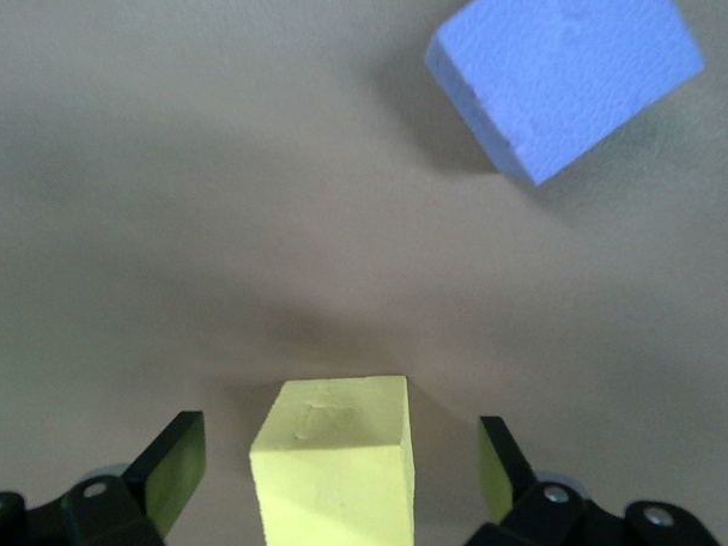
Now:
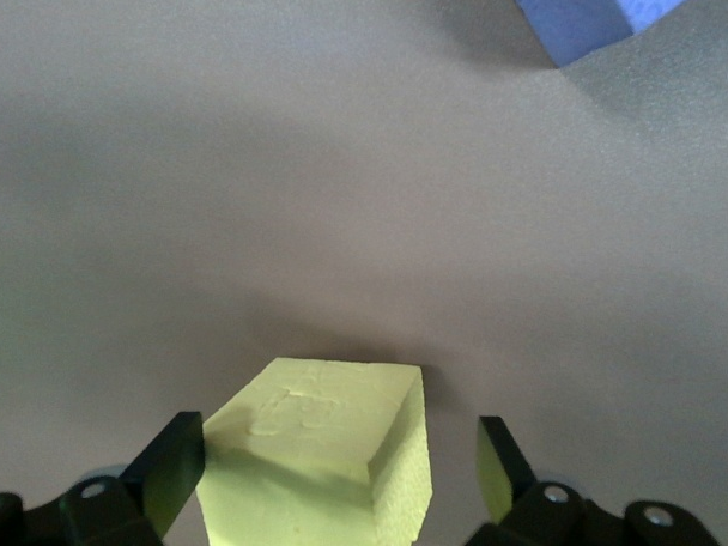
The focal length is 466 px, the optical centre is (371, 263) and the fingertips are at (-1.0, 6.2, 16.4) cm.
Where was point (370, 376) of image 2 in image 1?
[371, 386]
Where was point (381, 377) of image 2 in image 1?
[380, 386]
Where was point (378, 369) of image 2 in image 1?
[375, 380]
